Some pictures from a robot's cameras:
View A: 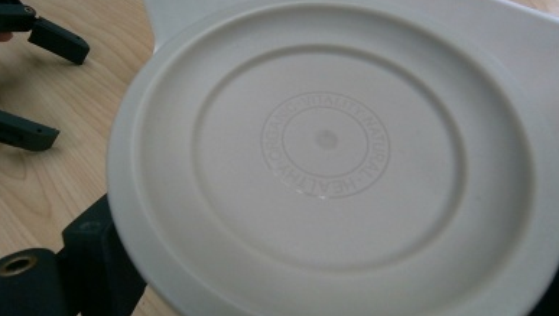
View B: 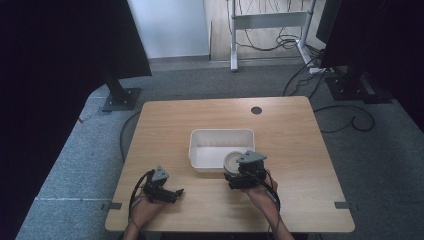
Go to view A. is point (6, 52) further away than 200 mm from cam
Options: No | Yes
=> Yes
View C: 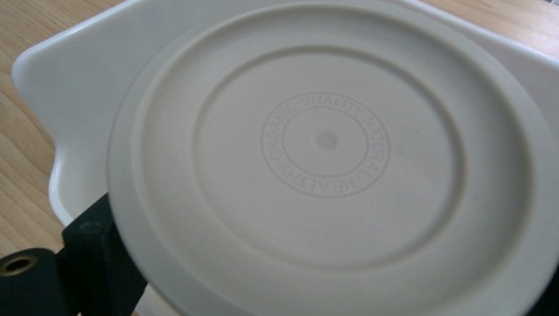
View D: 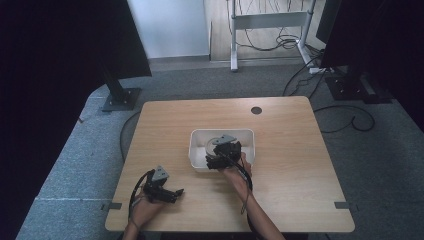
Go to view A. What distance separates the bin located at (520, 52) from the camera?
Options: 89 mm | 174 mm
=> 174 mm
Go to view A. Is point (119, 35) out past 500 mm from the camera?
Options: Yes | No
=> No
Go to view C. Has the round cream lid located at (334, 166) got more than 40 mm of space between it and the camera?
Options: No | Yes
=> Yes
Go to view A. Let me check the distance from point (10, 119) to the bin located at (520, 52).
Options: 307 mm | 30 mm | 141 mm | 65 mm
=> 307 mm
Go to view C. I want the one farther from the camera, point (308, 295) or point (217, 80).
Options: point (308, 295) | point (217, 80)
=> point (217, 80)
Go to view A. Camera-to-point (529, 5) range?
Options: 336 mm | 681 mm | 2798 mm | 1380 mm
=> 336 mm
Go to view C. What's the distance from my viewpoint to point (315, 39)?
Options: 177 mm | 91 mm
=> 91 mm
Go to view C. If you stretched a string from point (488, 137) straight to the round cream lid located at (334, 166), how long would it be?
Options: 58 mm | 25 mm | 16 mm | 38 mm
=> 38 mm
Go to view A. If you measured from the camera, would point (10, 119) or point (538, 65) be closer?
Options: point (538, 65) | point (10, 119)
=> point (538, 65)
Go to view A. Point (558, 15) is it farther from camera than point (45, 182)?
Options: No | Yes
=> Yes
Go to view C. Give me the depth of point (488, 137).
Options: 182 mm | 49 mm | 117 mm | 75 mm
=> 75 mm
